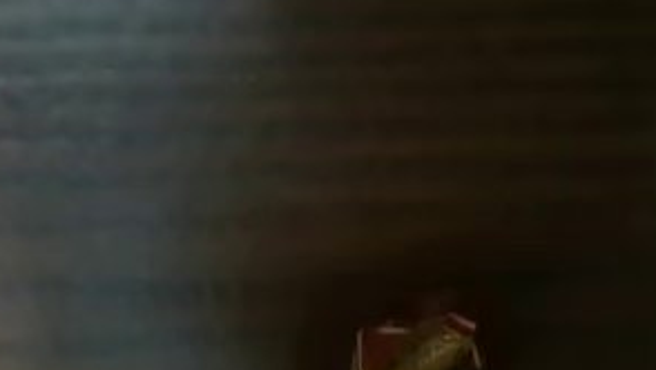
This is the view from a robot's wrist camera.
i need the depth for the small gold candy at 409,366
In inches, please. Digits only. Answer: 3.3
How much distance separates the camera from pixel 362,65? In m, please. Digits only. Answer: 0.079
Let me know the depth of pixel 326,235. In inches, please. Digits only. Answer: 3.4
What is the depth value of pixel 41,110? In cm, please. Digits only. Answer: 8.3
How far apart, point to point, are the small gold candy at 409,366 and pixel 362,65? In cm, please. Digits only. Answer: 3.5
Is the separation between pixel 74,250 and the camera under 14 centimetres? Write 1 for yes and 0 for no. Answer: 1
